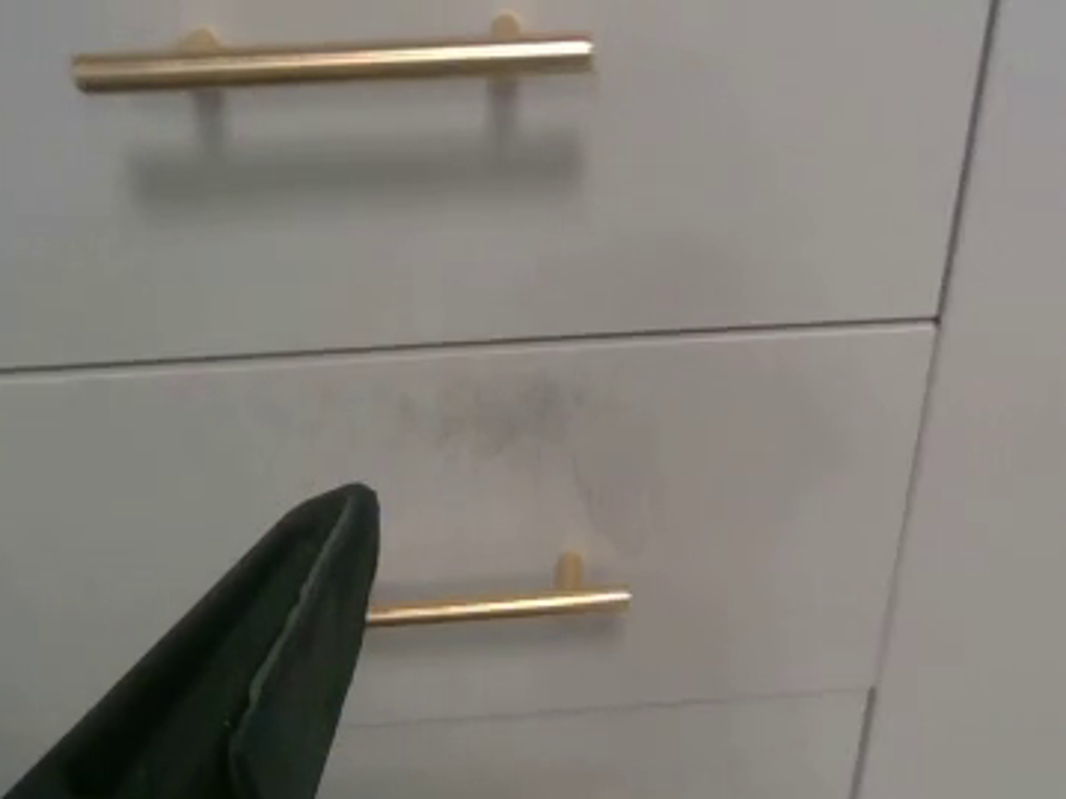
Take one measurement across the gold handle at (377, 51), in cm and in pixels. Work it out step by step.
Actual size ≈ 14.1 cm
Opposite edges: (72, 65), (591, 42)
Size in the image = √((591 − 72)² + (65 − 42)²) = 520 px
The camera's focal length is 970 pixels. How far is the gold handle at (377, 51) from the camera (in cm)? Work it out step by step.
Depth = focal length × actual size / size in the image = 970 × 14.1 / 520 = 26.3 cm
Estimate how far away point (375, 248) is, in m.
0.330
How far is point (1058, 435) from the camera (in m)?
0.420
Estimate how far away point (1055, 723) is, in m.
0.578
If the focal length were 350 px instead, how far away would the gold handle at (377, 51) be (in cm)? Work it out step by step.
Depth = focal length × actual size / size in the image = 350 × 14.1 / 520 = 9.5 cm
